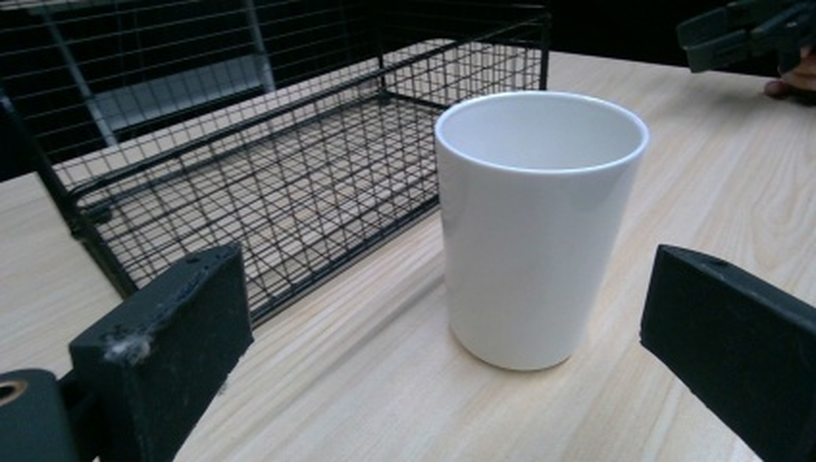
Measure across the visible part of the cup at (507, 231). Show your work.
True size: about 11.6 cm
Opposite edges: (467, 349), (556, 93)
Size in the image = sqrt((556 - 467)^2 + (349 - 93)^2) = 271 px
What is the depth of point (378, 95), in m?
0.482
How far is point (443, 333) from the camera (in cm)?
20.2
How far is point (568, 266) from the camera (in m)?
0.142
